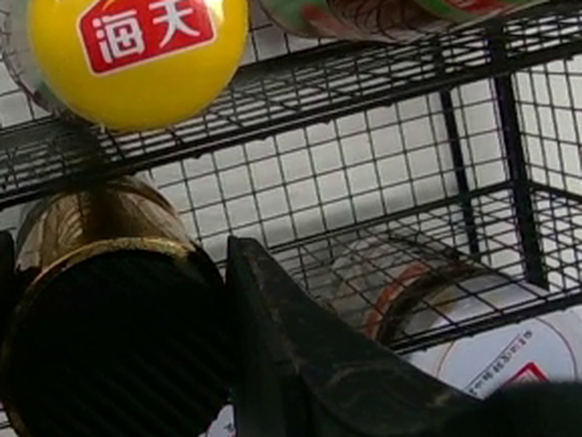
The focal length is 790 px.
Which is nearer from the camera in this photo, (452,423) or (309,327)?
(452,423)

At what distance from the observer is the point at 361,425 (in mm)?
63

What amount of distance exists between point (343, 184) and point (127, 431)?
0.810ft

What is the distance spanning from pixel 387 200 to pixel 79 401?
0.857 ft

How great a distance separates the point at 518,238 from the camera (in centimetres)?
36.2

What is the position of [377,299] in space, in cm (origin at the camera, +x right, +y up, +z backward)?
(2.7, -2.6, -27.1)

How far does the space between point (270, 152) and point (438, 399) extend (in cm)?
28.2

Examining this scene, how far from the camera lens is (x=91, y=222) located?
0.14 meters

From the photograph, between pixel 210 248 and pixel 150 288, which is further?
pixel 210 248

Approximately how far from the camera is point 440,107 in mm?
372

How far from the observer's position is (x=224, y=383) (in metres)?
0.13

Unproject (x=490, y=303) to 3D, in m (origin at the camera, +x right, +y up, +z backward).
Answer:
(0.057, -0.024, -0.246)

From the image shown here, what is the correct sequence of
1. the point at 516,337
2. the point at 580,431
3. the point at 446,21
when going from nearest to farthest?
the point at 580,431
the point at 446,21
the point at 516,337

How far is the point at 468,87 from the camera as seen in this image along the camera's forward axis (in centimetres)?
37.3

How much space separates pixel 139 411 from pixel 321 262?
0.720 ft

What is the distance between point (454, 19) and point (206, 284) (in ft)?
0.32

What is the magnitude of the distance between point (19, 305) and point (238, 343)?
35 millimetres

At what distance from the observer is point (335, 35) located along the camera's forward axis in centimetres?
25.4

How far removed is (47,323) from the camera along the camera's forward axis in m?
0.12

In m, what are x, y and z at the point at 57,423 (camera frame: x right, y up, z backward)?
(-0.038, -0.033, -0.125)

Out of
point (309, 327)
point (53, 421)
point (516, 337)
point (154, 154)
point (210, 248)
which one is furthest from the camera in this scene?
point (210, 248)

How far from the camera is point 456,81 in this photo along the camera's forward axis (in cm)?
16.4

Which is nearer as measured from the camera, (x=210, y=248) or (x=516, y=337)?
(x=516, y=337)
